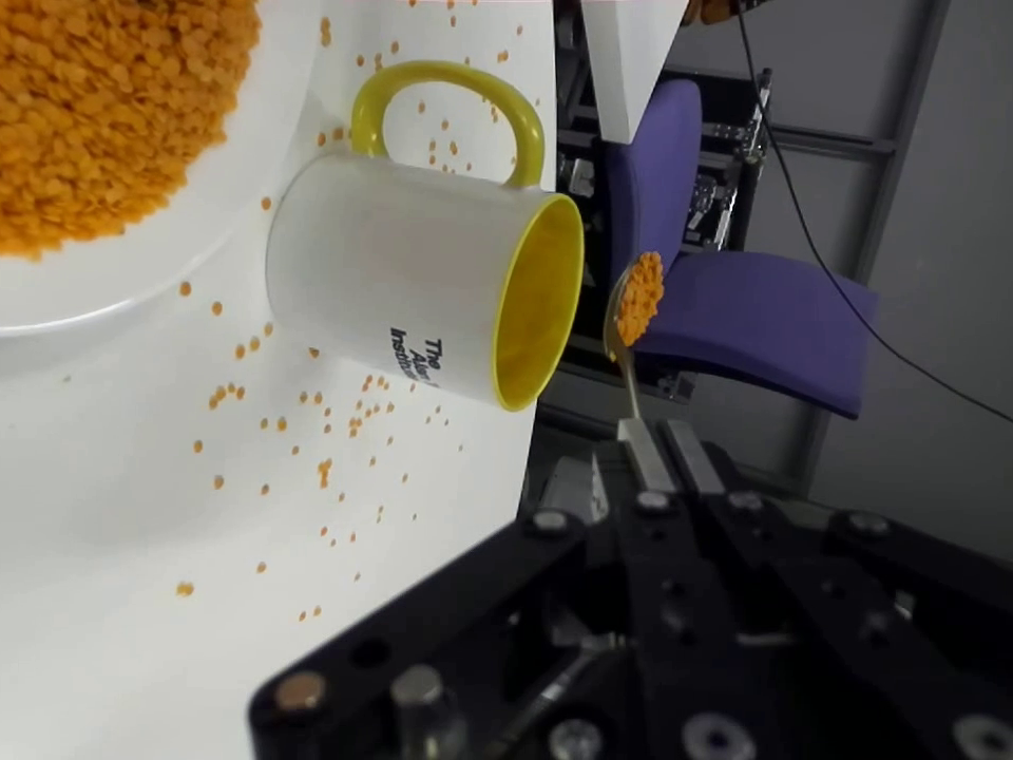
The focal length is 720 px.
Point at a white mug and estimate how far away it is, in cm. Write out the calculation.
Position in the image: (388, 259)
Opposite edges: (392, 372), (484, 73)
Size in pixels = √((484 - 392)² + (372 - 73)²) = 313 px
Actual size ≈ 10.8 cm
Depth = focal length · actual size / size in pixels = 720 · 10.8 / 313 = 24.8 cm
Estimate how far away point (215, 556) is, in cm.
28.1
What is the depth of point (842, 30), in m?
2.63
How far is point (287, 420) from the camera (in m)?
0.30
